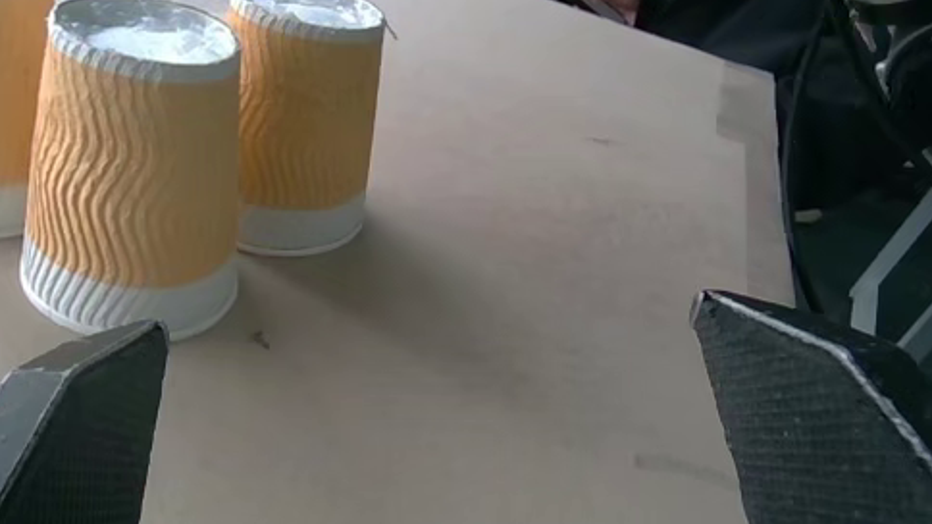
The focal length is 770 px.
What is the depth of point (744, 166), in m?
0.462
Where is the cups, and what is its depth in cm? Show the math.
Position in the image: (129, 158)
Edge pixels: (32, 157), (238, 174)
Apparent size = sqrt((238 - 32)^2 + (174 - 157)^2) = 207 px
Physical size: about 5.8 cm
Depth = focal length * physical size / apparent size = 770 * 5.8 / 207 = 21.6 cm
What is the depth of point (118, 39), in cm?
20.2
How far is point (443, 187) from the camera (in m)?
0.354
